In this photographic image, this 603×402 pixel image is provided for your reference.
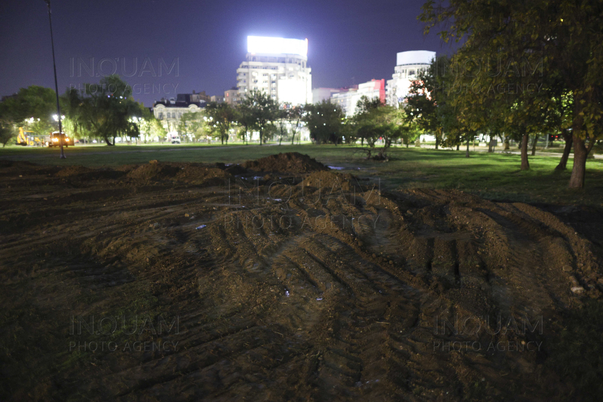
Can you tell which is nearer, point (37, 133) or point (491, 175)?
point (491, 175)

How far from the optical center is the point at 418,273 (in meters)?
5.18

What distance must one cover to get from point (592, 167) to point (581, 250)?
67.3ft

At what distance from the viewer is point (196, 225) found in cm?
769

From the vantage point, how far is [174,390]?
9.53ft

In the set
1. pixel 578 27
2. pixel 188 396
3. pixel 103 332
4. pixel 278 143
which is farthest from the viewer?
pixel 278 143

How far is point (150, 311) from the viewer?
13.7 feet

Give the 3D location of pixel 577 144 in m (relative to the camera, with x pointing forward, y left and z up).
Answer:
(11.88, -9.18, 1.89)

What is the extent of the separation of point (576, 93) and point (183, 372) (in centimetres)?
1119

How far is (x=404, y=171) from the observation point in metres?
19.6

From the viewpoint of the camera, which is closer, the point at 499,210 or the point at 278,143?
the point at 499,210

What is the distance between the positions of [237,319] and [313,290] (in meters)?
1.12

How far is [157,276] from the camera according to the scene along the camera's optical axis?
514cm

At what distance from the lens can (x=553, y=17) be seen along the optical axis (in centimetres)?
895

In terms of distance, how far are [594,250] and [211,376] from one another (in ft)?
19.6

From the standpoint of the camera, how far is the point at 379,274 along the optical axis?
16.8 ft

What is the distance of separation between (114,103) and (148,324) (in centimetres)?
5626

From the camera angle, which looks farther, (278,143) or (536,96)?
(278,143)

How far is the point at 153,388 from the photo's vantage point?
295 centimetres

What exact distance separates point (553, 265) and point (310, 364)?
4222mm

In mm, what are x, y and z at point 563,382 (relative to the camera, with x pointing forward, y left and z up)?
(2949, -2169, -1499)

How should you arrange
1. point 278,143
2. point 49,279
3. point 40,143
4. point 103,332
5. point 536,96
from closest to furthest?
point 103,332, point 49,279, point 536,96, point 40,143, point 278,143

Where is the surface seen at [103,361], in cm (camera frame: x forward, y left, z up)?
(331, 184, -149)
